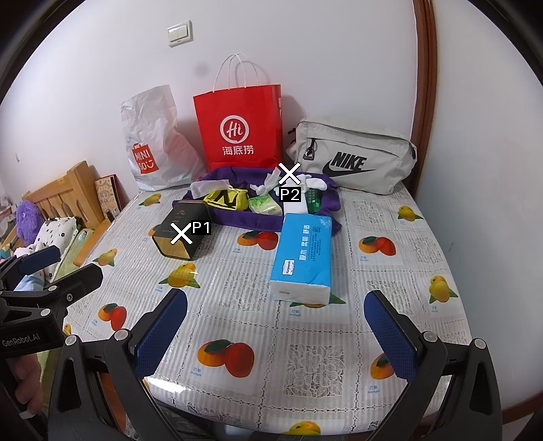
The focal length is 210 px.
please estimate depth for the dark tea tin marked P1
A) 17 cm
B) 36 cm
B) 36 cm
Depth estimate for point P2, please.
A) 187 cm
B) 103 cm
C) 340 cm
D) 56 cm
D) 56 cm
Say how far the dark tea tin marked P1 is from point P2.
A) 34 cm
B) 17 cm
A) 34 cm
